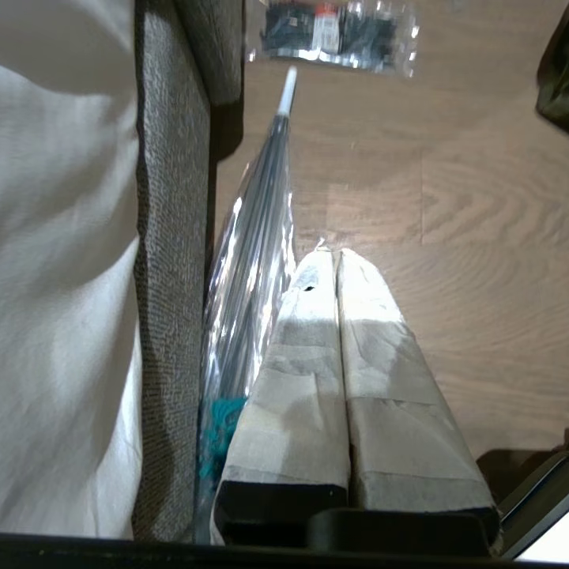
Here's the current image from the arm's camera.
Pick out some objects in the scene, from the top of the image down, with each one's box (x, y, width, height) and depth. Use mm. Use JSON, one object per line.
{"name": "clear plastic packet", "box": [247, 0, 172, 77], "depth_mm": 679}
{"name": "clear plastic umbrella", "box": [194, 67, 102, 477], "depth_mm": 619}

